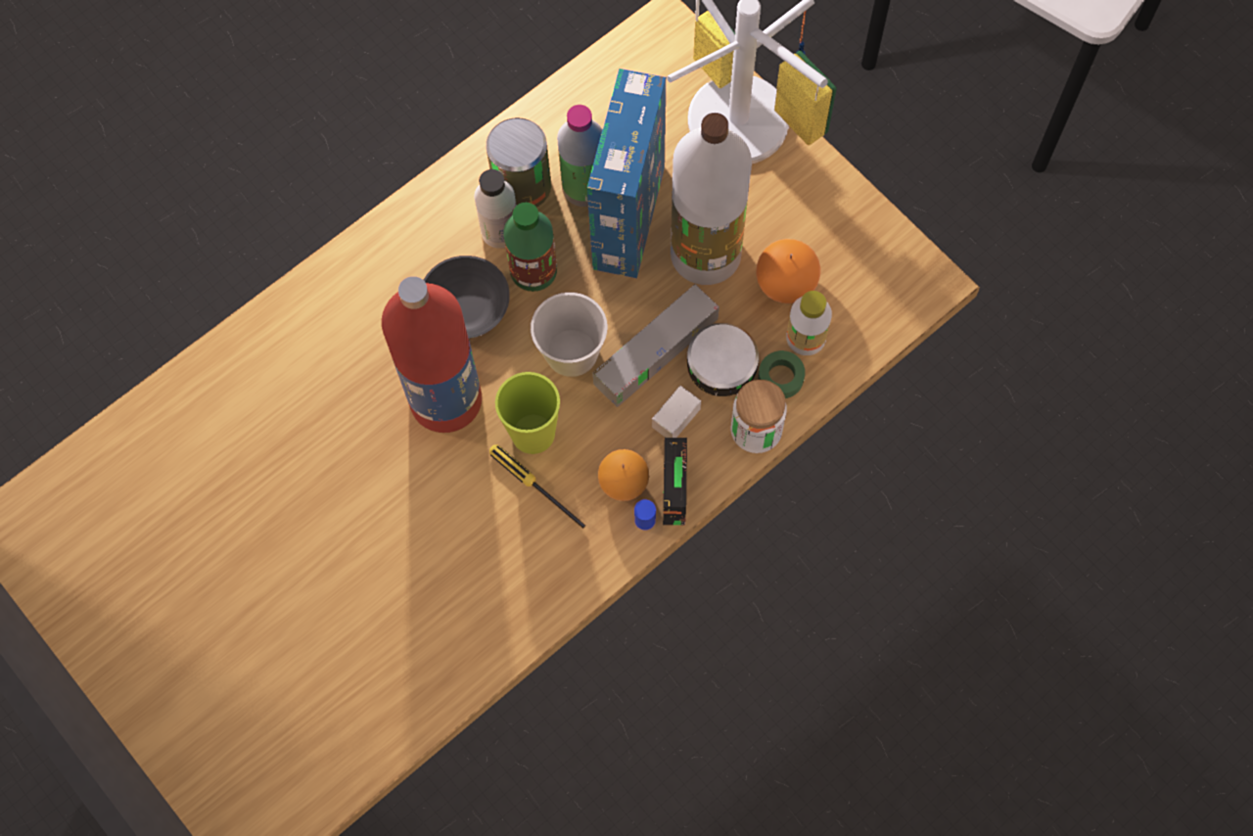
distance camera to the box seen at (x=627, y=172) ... 1.94 m
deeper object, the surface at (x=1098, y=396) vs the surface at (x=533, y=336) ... the surface at (x=1098, y=396)
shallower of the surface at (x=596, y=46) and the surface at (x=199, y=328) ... the surface at (x=596, y=46)
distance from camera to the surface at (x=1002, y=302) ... 3.12 m
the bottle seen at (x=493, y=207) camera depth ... 2.05 m
